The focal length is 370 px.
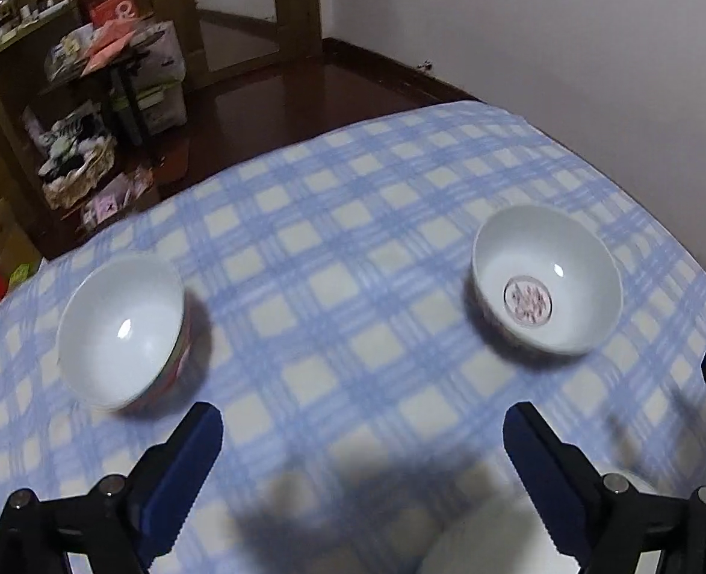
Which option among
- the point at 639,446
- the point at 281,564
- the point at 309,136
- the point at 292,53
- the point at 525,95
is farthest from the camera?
the point at 292,53

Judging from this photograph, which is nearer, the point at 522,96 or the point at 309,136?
the point at 522,96

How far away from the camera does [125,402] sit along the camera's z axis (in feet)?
0.579

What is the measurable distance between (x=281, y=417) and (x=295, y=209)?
0.588 feet

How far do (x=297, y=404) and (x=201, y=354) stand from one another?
0.079 metres

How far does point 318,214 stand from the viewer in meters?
0.313

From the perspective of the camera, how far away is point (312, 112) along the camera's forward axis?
1.374 m

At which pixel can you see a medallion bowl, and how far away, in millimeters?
(546, 285), 256 millimeters

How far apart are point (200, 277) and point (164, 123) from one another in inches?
52.05

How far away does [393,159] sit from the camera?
1.184 feet

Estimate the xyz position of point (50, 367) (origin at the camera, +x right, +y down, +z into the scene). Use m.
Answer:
(-0.255, 0.063, 0.229)

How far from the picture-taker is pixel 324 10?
1613 millimetres

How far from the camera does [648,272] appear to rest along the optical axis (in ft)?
0.911

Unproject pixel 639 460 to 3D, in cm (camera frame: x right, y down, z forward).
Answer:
(19.7, 11.7, 17.7)

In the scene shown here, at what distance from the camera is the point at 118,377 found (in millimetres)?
225

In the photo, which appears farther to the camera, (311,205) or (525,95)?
(525,95)

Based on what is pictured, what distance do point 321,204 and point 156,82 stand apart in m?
1.242

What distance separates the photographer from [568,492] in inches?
2.47

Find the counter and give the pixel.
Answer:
(344, 248)

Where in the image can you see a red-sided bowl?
(126, 336)
